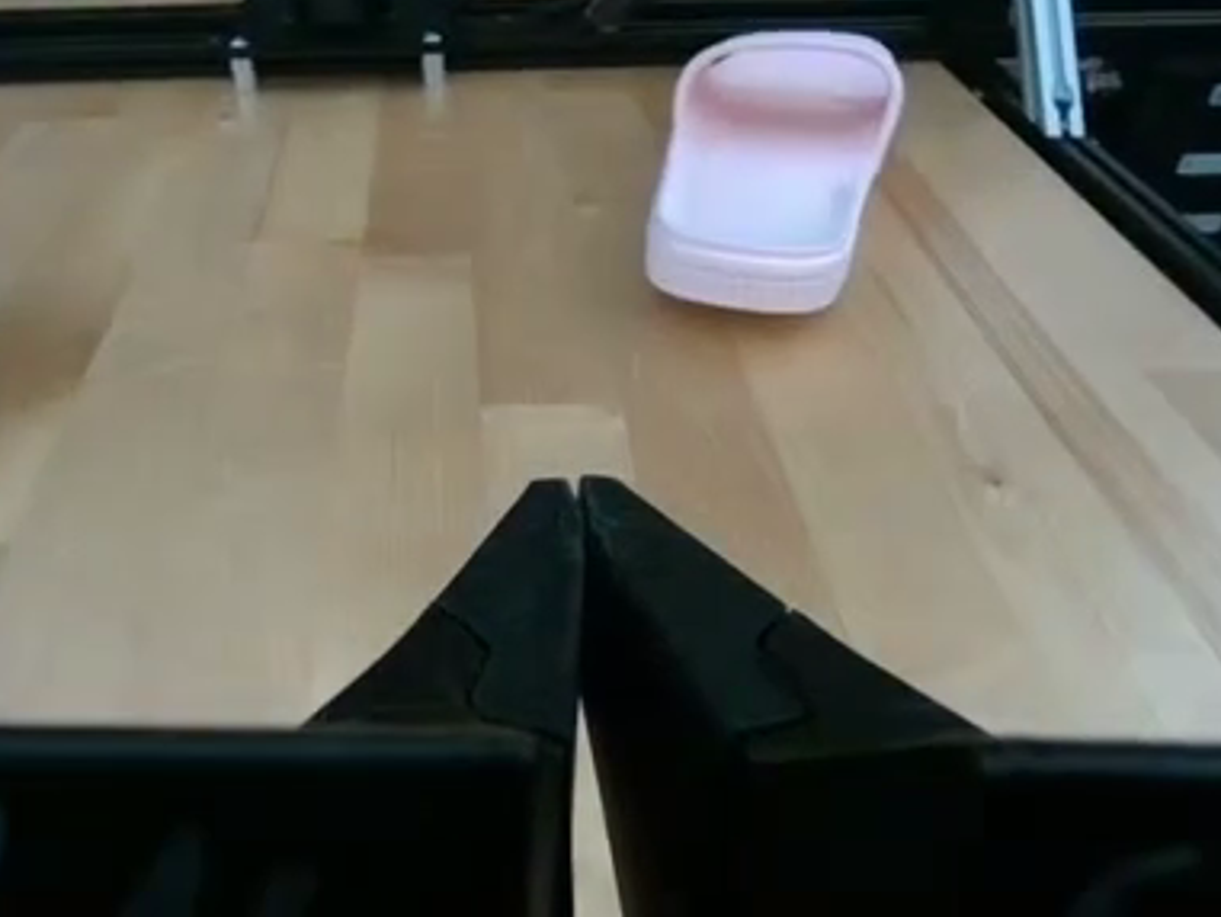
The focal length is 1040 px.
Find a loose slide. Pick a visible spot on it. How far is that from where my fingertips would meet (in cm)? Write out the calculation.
Where the fingertips would meet: at (576, 534), depth ≈ 11.0 cm
Loose slide: at (767, 171), depth ≈ 43.0 cm
Ahead = object depth - fingertip depth = 43.0 - 11.0 = 32.0 cm
Right of the fingertips ≈ 10.9 cm
Down from the fingertips ≈ -9.4 cm
Total distance = √(ahead² + right² + down²) = √(32.0² + 10.9² + (-9.4)²) = 35.1 cm
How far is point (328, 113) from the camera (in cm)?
55.9
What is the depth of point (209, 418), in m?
0.352
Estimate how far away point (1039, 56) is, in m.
0.527
